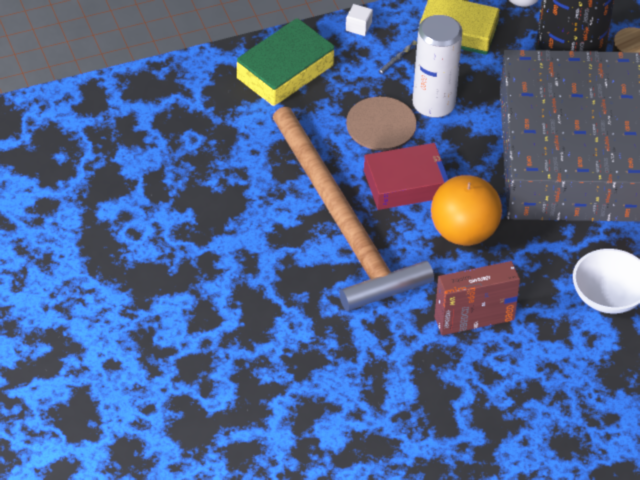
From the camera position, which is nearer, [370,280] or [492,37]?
[370,280]

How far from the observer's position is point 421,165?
3.58 meters

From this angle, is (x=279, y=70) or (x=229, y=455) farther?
(x=279, y=70)

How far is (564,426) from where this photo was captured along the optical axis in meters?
3.37

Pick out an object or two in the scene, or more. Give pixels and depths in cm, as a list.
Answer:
- cube (359, 20): 374.0 cm
- coaster (381, 123): 365.7 cm

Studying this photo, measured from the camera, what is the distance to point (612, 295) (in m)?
3.49

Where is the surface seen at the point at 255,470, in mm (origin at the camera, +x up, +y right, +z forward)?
(-257, -72, 3318)

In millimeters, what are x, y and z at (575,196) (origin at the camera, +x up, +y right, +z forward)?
(52, 303, 3536)

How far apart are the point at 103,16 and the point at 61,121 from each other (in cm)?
143.3

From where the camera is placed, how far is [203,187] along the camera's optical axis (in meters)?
3.59

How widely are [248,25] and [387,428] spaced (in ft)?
5.91

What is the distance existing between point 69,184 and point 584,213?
2.029 feet

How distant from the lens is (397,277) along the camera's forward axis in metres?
3.47

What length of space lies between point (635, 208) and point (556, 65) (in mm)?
213

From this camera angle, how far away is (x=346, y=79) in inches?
146.00

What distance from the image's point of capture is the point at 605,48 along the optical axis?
12.126ft

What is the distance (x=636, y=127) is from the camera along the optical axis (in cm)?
357.4
